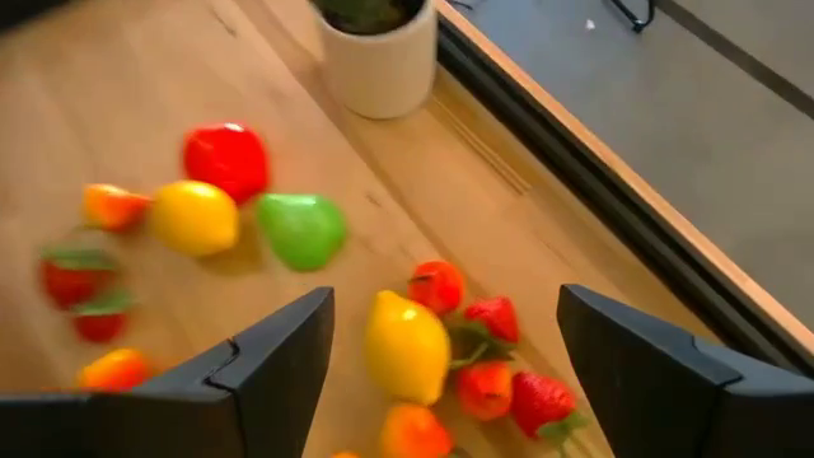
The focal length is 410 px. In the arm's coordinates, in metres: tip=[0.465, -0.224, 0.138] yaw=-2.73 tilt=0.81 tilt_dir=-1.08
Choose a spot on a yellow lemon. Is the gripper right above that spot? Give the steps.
Yellow lemon: pixel (407, 336)
Spot straight below the gripper: (453, 361)
Offset right in the image: about -0.023 m
Offset up in the image: about 0.010 m
Image right, in the arm's axes = (cos(yaw), sin(yaw)) = (cos(-2.73), sin(-2.73)) = (-0.916, -0.400)
Image up, in the arm's axes = (-sin(yaw), cos(yaw)) = (0.400, -0.916)
Move = offset right * image right + offset up * image up = -0.023 * (-0.916, -0.400) + 0.010 * (0.400, -0.916) = (0.025, 0.000) m
New position = tip + move = (0.465, -0.224) + (0.025, 0.000) = (0.490, -0.224) m
Length of the move = sqrt(0.025^2 + 0.000^2) = 0.025 m
Lined up (within 0.02 m)? 0.025 >= 0.02, so no
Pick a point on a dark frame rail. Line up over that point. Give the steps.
Dark frame rail: pixel (572, 153)
Spot straight below the gripper: (453, 361)
Offset right in the image: about 0.083 m
Offset up in the image: about 0.130 m
Image right, in the arm's axes = (cos(yaw), sin(yaw)) = (cos(-2.73), sin(-2.73)) = (-0.916, -0.400)
Image up, in the arm's axes = (-sin(yaw), cos(yaw)) = (0.400, -0.916)
Move = offset right * image right + offset up * image up = 0.083 * (-0.916, -0.400) + 0.130 * (0.400, -0.916) = (-0.024, -0.152) m
New position = tip + move = (0.465, -0.224) + (-0.024, -0.152) = (0.441, -0.376) m
Length of the move = sqrt((-0.024)^2 + (-0.152)^2) = 0.154 m
Lined up before moving (within 0.02 m)? 0.154 >= 0.02, so no
